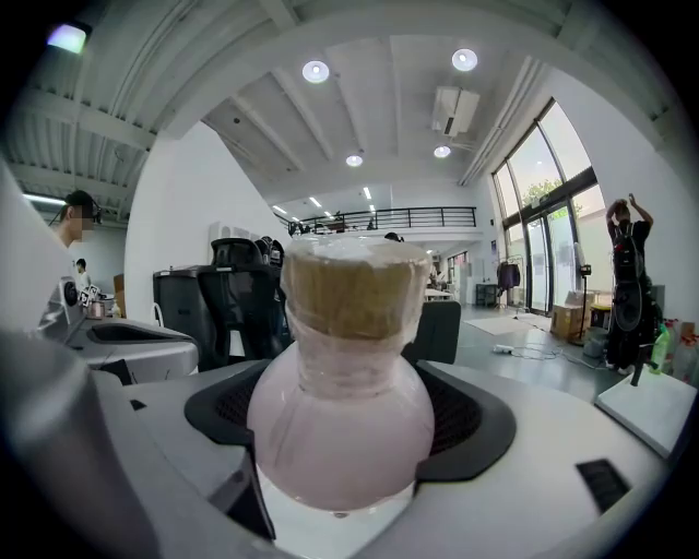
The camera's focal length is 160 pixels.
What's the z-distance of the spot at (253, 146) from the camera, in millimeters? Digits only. 3799
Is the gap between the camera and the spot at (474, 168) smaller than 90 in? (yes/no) No
